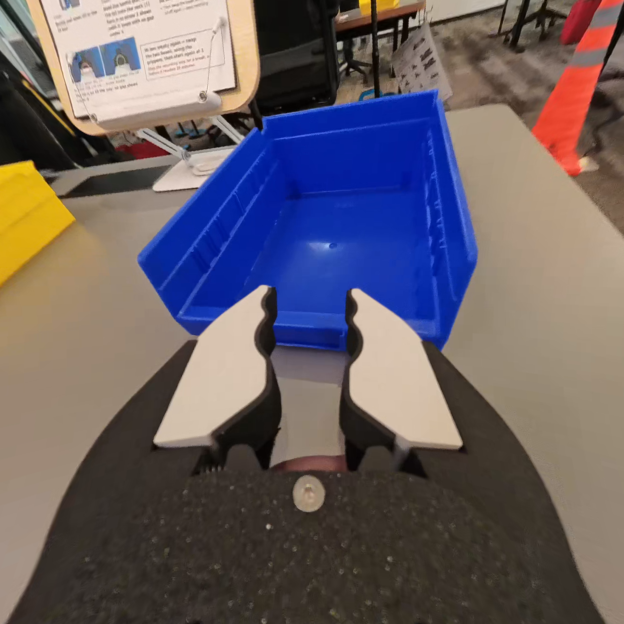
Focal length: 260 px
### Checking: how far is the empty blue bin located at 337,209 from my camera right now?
363 mm

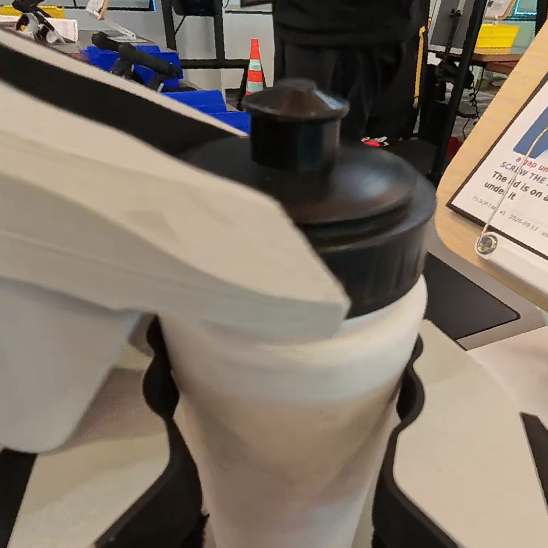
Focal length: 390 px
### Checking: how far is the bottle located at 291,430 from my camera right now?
90 mm

